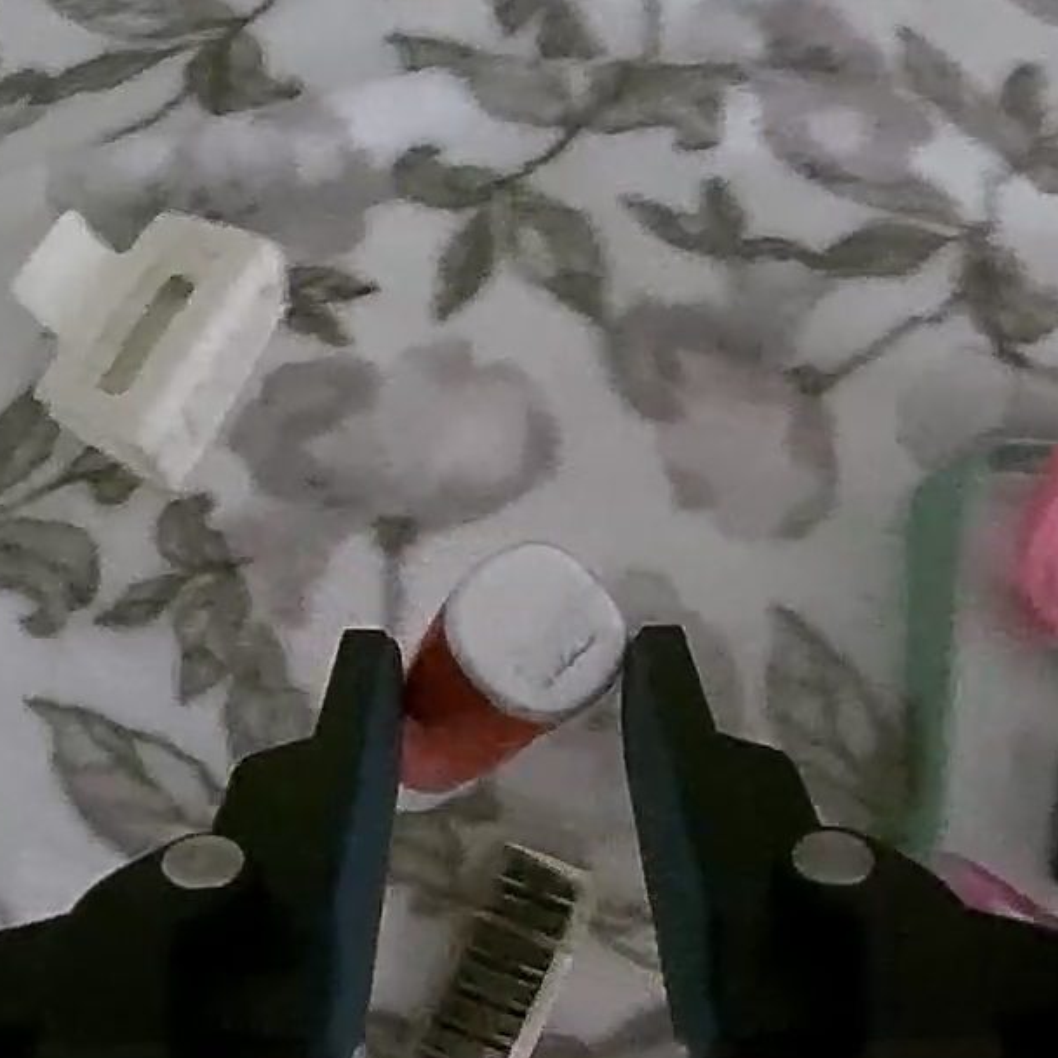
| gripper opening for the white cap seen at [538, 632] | 0.7 in. |
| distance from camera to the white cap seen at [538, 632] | 4.7 in. |
